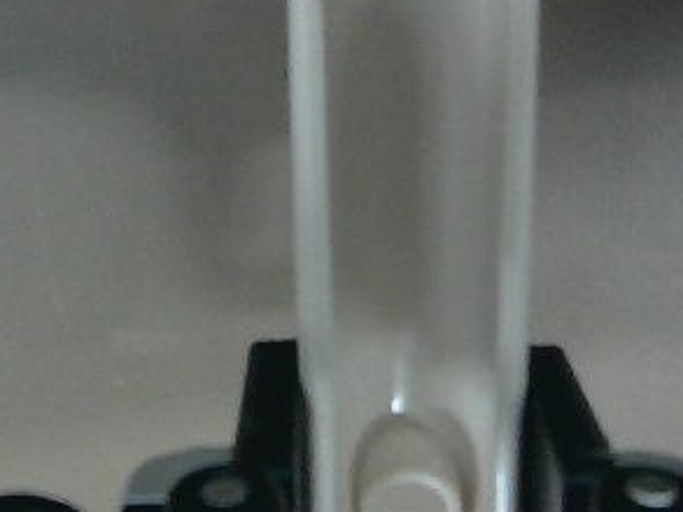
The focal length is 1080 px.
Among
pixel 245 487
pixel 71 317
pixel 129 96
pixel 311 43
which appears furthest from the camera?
pixel 71 317

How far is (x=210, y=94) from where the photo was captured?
0.21 metres

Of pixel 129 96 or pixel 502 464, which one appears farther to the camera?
pixel 129 96

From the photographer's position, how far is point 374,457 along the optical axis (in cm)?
16.0

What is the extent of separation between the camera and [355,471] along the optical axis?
0.16 metres

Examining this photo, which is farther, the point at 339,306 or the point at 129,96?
the point at 129,96

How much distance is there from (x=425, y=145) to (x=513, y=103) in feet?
0.05

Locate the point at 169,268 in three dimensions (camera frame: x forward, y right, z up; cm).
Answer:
(22.6, -3.6, -0.3)

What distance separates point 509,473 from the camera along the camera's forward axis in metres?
0.15

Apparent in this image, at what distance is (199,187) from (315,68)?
7.3cm

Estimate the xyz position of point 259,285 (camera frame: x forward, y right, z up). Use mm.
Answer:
(229, -17, -6)

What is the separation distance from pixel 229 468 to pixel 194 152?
11.1 centimetres

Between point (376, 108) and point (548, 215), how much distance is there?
7.2 cm

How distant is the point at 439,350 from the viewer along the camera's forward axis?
16.4 centimetres

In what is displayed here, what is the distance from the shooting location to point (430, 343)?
16.5 cm

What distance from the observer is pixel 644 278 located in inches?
9.05

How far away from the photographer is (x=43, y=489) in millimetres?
252

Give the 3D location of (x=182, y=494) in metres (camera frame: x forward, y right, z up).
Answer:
(0.107, -0.015, -0.023)

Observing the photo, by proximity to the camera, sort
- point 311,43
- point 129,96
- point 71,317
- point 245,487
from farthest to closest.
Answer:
1. point 71,317
2. point 129,96
3. point 311,43
4. point 245,487

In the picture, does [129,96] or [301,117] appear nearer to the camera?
[301,117]

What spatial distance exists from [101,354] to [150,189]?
0.04m

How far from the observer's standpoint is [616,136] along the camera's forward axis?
21.4cm

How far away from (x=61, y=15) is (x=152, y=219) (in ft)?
0.15
